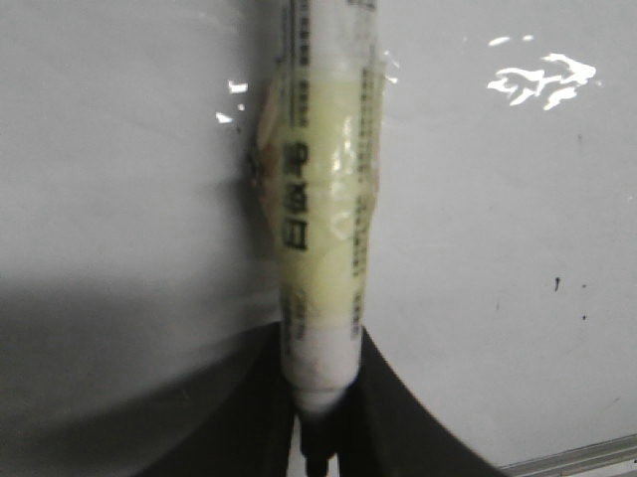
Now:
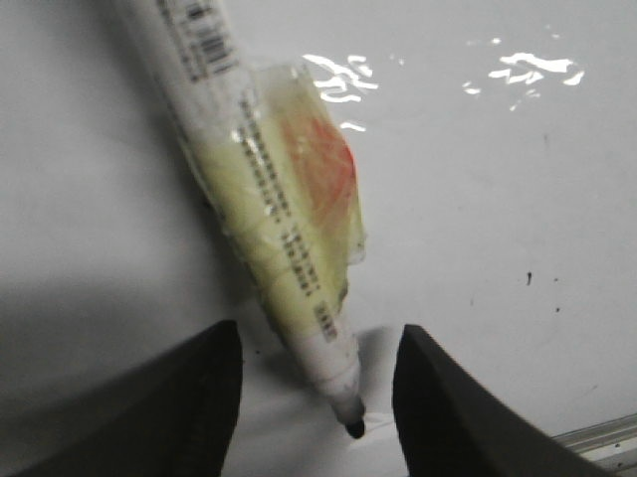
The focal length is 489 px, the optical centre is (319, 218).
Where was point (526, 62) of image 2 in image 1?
[561, 65]
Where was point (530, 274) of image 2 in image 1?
[558, 279]
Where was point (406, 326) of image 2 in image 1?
moved
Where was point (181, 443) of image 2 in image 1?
on the gripper
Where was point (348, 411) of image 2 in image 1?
moved
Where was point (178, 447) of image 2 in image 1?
on the gripper
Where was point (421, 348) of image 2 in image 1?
on the gripper
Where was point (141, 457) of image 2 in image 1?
on the gripper
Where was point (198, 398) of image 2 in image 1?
on the gripper
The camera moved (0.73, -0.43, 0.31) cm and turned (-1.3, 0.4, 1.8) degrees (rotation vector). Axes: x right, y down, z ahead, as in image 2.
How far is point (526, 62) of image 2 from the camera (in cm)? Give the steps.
In image 1: (561, 65)
Lens distortion: small
Without the rotation = (561, 65) rotated by (1.3, -0.4, -1.8) degrees = (553, 46)
Disparity in x = 553 − 526 = 27 px
Pixels from centre = 553 − 319 = 234 px
Depth = (focal length × move right − pixels from centre × move ahead) / disparity = (489 × 0.73 − 234 × 0.31) / 27 = (356.97 − 72.54) / 27 = 284.43 / 27 = 10.5 cm
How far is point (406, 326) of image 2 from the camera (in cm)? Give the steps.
In image 1: it moved, so can't triangulate
Depth ≈ 11.3 cm
